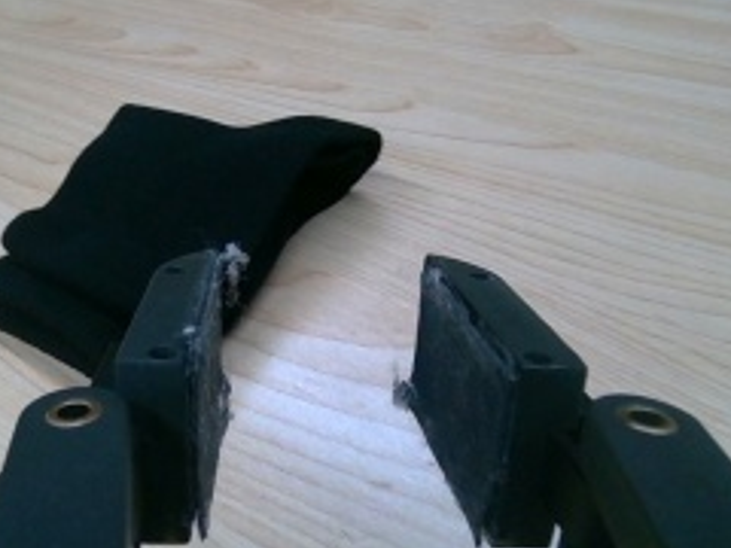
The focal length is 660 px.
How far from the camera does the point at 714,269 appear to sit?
216 millimetres

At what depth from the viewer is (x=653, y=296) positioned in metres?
0.21

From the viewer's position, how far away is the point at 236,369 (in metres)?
0.20

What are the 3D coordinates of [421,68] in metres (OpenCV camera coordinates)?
(0.023, -0.090, 0.297)

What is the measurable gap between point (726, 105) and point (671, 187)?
0.05 m

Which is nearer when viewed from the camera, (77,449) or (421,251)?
(77,449)

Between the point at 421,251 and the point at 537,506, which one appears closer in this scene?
the point at 537,506

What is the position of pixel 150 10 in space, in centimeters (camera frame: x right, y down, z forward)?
(-11.9, -14.6, 35.5)

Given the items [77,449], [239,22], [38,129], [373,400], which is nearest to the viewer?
[77,449]

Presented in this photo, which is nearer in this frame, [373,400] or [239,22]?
[373,400]

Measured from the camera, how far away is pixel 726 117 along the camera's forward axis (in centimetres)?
26.4

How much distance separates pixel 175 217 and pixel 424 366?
0.445ft

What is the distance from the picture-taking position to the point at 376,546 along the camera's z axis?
0.16 m

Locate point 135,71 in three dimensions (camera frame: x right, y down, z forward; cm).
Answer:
(-11.3, -10.0, 31.3)

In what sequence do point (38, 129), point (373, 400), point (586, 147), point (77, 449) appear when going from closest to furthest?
point (77, 449) < point (373, 400) < point (586, 147) < point (38, 129)

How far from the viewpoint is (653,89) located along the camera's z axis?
278mm

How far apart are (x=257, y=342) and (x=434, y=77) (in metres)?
0.15

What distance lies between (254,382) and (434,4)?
225 mm

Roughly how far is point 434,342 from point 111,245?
0.469 feet

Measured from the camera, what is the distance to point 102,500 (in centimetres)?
5.3

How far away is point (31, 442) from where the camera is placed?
0.06 metres

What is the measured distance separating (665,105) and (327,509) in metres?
0.20

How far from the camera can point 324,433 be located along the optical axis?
18.3 cm
